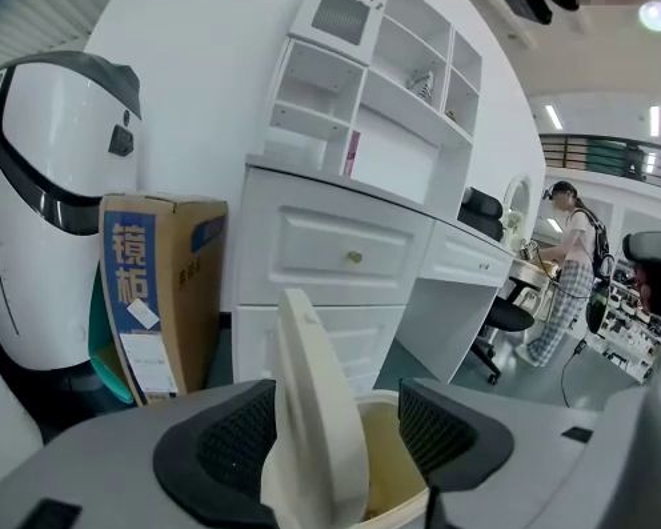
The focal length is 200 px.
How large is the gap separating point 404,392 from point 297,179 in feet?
0.989

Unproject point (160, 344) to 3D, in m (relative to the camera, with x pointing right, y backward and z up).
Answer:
(-0.372, -0.345, -0.168)

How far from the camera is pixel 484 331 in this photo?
1.045 meters

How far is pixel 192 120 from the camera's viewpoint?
2.296 ft

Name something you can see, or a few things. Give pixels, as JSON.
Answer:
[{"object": "upright lid", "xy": [319, 425]}]

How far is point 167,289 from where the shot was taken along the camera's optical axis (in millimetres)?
326

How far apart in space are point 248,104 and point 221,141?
8.25 inches

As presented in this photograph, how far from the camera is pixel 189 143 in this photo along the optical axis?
73.0 centimetres

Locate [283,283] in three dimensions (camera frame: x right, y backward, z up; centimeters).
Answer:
(-8.2, -34.2, -3.2)

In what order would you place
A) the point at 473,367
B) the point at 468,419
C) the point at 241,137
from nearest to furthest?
the point at 468,419
the point at 241,137
the point at 473,367

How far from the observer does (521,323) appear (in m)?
0.855

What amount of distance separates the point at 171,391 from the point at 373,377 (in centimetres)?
56.4

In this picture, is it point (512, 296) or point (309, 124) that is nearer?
point (309, 124)

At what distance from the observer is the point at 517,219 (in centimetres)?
125.0

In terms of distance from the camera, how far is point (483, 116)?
1136mm

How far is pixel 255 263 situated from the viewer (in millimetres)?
316

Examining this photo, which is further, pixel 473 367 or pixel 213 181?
pixel 473 367

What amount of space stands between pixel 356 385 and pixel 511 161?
2.255 meters
